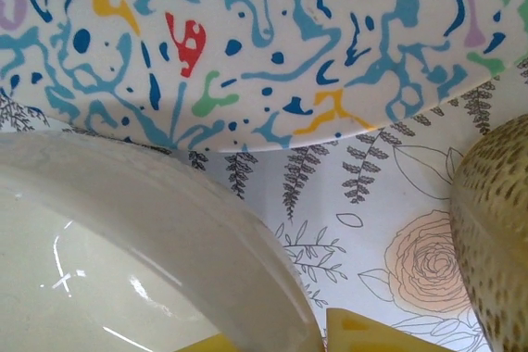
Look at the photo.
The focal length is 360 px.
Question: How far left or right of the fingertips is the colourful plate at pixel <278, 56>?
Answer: 7 mm left

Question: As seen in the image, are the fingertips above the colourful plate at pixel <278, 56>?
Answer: no

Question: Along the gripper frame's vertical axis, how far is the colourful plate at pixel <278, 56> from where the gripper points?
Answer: 63 mm up

